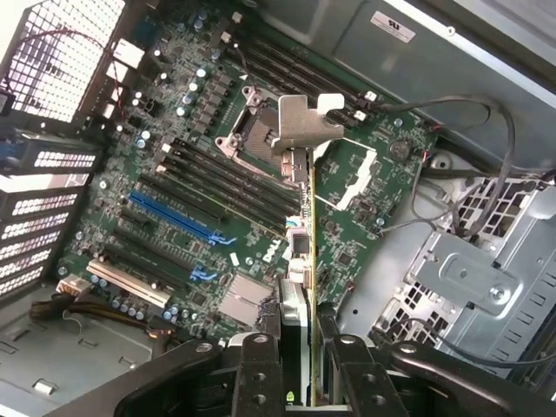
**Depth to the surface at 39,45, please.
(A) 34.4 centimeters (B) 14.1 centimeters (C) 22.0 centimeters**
(C) 22.0 centimeters

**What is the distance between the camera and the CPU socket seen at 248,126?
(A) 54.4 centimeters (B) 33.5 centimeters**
(B) 33.5 centimeters

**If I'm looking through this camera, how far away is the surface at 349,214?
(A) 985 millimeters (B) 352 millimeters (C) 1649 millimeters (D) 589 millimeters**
(B) 352 millimeters

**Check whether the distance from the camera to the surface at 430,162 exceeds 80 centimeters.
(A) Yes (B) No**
(B) No

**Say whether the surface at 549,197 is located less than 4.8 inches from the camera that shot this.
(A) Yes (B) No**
(B) No

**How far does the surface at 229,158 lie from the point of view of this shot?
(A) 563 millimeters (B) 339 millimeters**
(B) 339 millimeters

